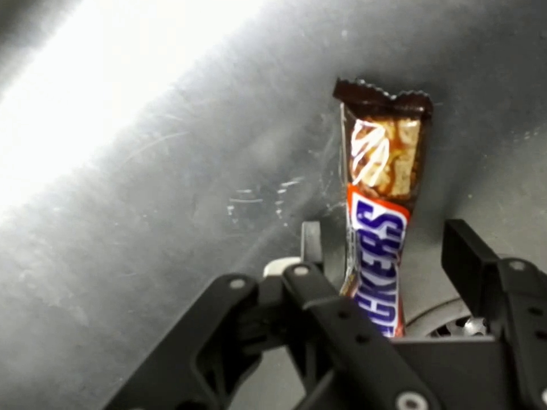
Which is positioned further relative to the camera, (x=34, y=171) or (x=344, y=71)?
(x=34, y=171)

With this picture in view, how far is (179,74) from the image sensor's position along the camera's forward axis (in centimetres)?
15.8

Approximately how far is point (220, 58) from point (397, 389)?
0.126 m

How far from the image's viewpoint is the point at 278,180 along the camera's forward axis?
0.170 m

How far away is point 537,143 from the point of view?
0.150m

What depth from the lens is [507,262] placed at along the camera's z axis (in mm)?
115

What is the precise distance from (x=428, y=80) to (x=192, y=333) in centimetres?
11.7

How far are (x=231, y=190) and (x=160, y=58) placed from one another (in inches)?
2.22

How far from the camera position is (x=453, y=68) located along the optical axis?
144 mm

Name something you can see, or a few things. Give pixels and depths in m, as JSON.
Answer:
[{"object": "drain", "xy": [423, 323], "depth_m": 0.190}, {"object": "candy bar", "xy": [386, 159], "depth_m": 0.136}]

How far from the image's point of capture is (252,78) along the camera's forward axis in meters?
0.155

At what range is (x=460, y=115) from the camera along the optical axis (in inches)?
5.90

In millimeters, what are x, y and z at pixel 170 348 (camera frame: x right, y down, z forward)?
(-22, 31, 93)

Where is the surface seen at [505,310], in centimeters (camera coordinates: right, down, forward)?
(5.4, 2.5, 9.4)

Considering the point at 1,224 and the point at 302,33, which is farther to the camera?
the point at 1,224

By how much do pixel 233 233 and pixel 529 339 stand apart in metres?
0.123

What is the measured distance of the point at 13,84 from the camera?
0.553ft

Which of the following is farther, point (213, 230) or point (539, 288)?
point (213, 230)
